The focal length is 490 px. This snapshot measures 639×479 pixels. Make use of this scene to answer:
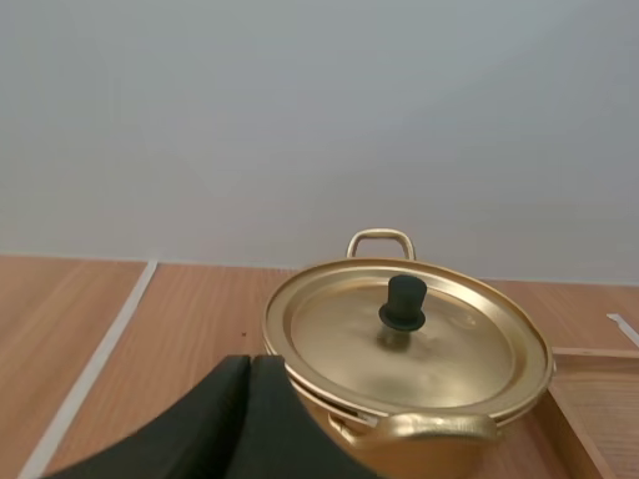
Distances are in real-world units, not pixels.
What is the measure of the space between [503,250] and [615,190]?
4.57 inches

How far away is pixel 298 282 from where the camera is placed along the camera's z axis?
326 millimetres

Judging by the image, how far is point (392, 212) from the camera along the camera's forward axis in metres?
0.477

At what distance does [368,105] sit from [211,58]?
0.462 ft

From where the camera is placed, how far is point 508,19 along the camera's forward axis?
405mm

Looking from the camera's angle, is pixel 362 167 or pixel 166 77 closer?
pixel 166 77

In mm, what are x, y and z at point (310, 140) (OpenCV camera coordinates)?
(-9, -90, 445)

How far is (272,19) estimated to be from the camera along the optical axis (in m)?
0.401

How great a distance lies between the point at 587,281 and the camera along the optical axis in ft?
1.685

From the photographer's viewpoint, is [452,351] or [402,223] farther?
[402,223]

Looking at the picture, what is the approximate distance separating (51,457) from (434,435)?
21.9 centimetres

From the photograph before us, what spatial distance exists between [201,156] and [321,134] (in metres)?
0.113

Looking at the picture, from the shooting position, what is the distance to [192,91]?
16.69 inches

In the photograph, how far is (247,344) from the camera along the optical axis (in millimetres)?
380

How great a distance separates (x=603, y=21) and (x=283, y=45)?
10.37 inches

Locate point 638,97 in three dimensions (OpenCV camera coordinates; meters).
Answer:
(0.280, -0.124, 0.435)

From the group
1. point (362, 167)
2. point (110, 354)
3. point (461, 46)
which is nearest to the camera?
point (110, 354)

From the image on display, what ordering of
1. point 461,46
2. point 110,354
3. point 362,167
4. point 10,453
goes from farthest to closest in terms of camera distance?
1. point 362,167
2. point 461,46
3. point 110,354
4. point 10,453

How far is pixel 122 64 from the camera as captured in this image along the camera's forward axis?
41.2cm

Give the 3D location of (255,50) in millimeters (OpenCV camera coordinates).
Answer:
(-54, -159, 411)

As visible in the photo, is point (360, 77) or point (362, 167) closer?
point (360, 77)

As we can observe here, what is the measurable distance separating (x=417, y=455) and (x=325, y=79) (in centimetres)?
31.4

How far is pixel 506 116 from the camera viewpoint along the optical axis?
43.9 cm
